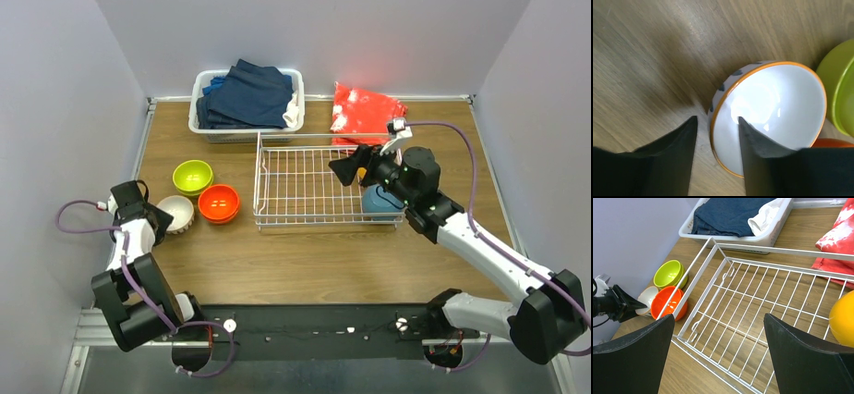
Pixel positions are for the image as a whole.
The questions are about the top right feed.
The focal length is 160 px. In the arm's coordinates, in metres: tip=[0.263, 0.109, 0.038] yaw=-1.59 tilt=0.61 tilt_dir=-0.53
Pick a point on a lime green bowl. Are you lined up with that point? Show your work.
Lime green bowl: pixel (838, 94)
Going straight down, the gripper lands at: (710, 109)
Gap right in the picture ~ 0.105 m
Gap up in the picture ~ 0.024 m
Picture right, in the arm's axes = (cos(yaw), sin(yaw)) = (cos(-1.59), sin(-1.59)) = (-0.019, -1.000)
Picture up, in the arm's axes = (-sin(yaw), cos(yaw)) = (1.000, -0.019)
Move = gap right * picture right + gap up * picture up = 0.105 * (-0.019, -1.000) + 0.024 * (1.000, -0.019) = (0.022, -0.105) m
New position = tip + move = (0.263, 0.109) + (0.022, -0.105) = (0.285, 0.004) m
Distance to move = sqrt(0.022**2 + (-0.105)**2) = 0.107 m
Lined up (within 0.02 m)? 0.107 >= 0.02, so no
